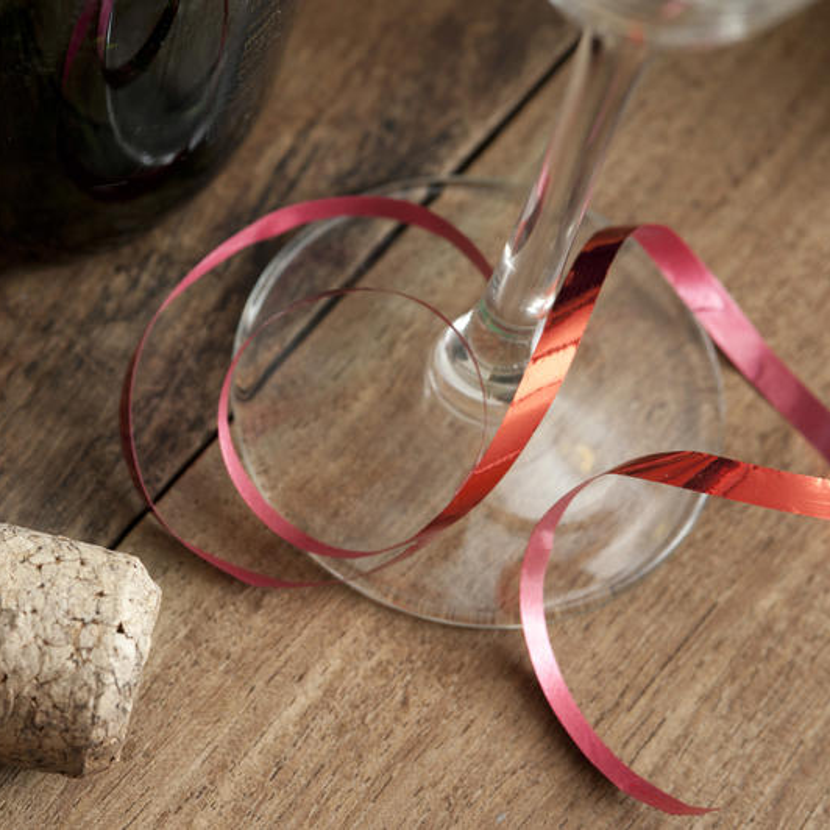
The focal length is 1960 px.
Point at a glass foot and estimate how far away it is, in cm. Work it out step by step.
Pixel: (425, 437)
Opposite edges: (237, 339), (701, 498)
Apparent size = sqrt((701 - 237)^2 + (498 - 339)^2) = 490 px
Real size ≈ 6.6 cm
Distance from the camera = focal length * real size / apparent size = 1960 * 6.6 / 490 = 26.4 cm
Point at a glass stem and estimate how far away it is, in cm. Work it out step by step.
Pixel: (543, 227)
Opposite edges: (465, 407), (624, 39)
Apparent size = sqrt((624 - 465)^2 + (407 - 39)^2) = 401 px
Real size ≈ 4.8 cm
Distance from the camera = focal length * real size / apparent size = 1960 * 4.8 / 401 = 23.5 cm
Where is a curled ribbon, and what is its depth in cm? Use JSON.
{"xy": [526, 422], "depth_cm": 24.1}
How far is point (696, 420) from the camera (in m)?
0.267
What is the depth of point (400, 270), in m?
0.274
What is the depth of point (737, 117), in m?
0.288
